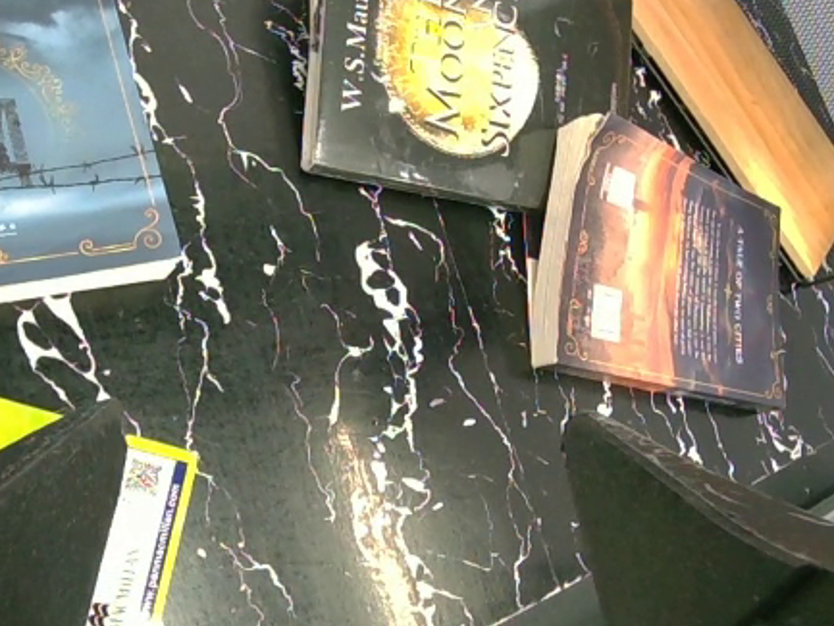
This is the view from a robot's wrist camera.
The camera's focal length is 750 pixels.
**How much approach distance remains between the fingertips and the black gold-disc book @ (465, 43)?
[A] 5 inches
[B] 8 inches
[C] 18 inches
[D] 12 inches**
D

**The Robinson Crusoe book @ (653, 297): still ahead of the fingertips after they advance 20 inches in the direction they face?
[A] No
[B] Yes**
A

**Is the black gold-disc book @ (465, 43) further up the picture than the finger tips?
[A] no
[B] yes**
B

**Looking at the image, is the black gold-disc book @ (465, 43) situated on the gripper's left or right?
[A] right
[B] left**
A

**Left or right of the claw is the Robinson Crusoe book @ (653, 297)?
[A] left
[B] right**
B

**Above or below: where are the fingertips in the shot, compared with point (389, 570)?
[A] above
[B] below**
A

